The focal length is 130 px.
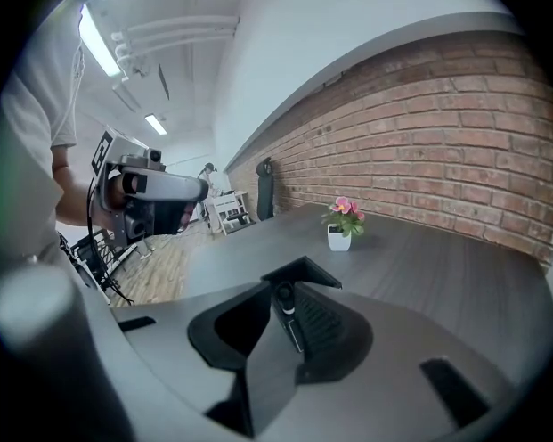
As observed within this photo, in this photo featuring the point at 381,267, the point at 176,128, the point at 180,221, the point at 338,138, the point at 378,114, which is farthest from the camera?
the point at 176,128

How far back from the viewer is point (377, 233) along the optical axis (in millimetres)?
409

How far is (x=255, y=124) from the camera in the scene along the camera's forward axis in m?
1.01

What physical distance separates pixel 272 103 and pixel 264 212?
93.0cm

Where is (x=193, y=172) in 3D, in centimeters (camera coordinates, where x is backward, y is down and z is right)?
(-390.0, -158.0, -273.3)

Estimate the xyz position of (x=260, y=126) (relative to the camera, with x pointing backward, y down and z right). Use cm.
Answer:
(-100.0, -79.8, -14.2)

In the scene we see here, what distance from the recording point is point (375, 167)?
0.47 meters

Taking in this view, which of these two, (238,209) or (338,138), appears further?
(238,209)

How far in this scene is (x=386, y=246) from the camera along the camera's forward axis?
33.3 cm

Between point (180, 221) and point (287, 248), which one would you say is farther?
point (287, 248)

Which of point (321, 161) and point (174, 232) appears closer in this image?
point (174, 232)

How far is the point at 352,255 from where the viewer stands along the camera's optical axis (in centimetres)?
35.2

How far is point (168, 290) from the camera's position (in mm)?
1466

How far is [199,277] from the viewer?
41.3cm

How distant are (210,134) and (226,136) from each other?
2.48 m

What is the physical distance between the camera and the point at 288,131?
34.98 inches

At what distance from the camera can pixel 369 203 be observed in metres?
0.55

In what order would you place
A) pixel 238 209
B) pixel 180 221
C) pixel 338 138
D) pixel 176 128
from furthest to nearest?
1. pixel 176 128
2. pixel 238 209
3. pixel 338 138
4. pixel 180 221

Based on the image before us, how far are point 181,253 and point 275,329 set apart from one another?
3106mm

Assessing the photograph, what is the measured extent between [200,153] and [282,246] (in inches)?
187.04

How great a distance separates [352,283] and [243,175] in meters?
2.50

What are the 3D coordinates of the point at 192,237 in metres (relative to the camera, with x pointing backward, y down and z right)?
(-3.310, 0.451, -2.260)

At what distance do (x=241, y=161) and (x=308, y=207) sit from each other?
1896mm
